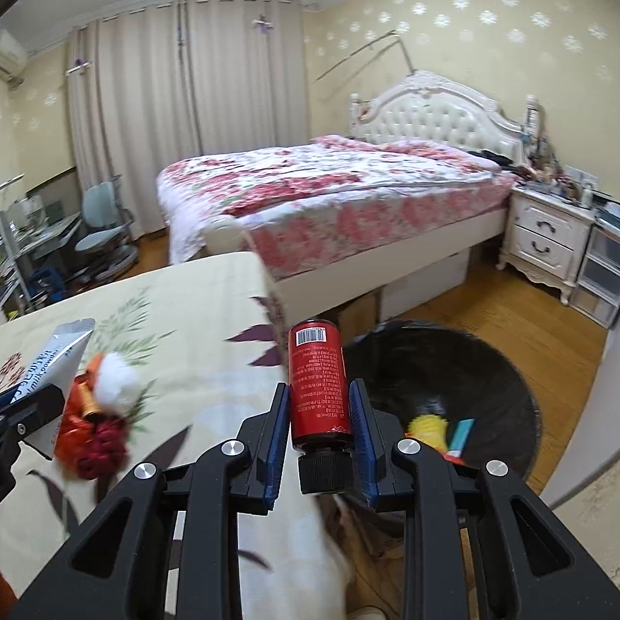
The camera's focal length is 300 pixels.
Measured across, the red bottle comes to 2cm.
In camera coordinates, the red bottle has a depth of 10cm.
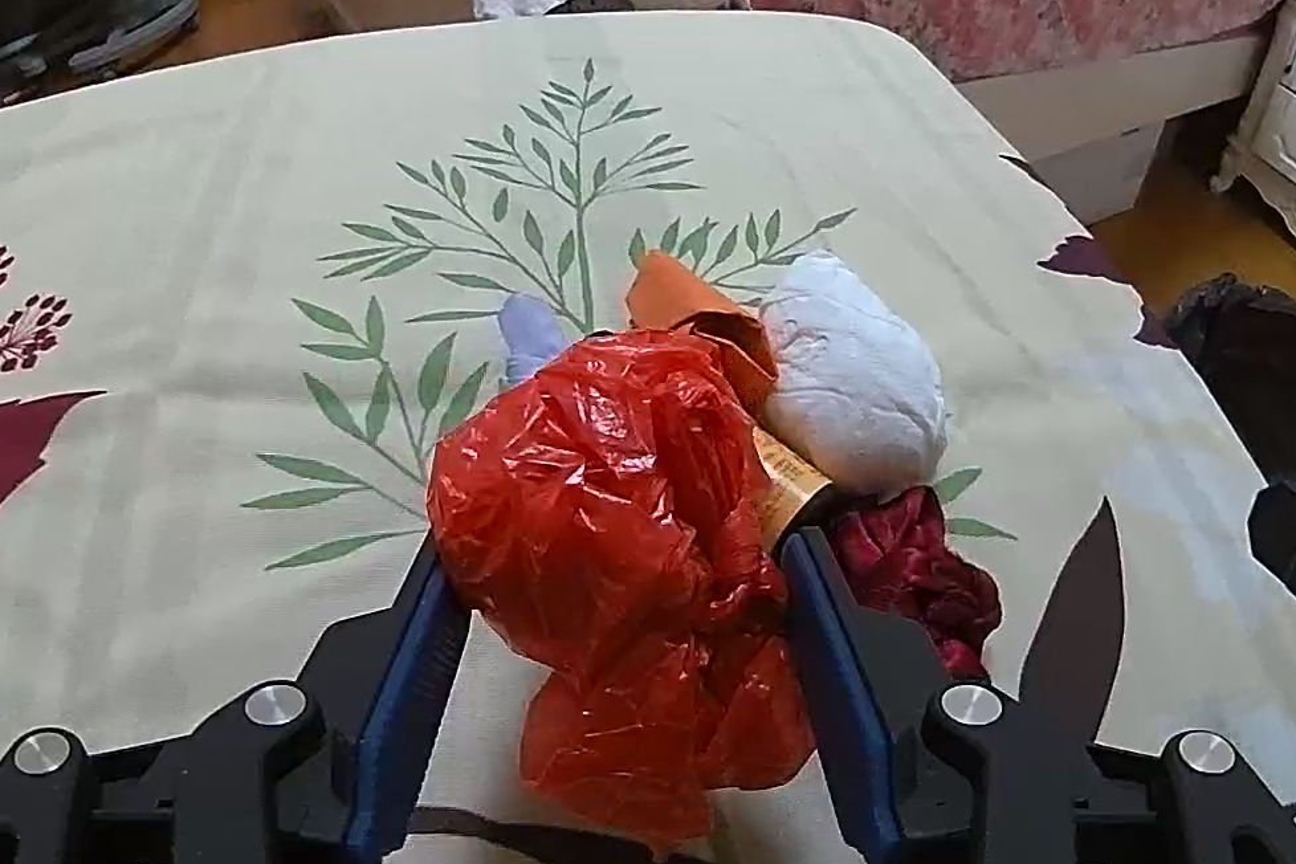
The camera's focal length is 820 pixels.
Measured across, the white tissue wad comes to 5cm.
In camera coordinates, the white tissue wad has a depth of 17cm.
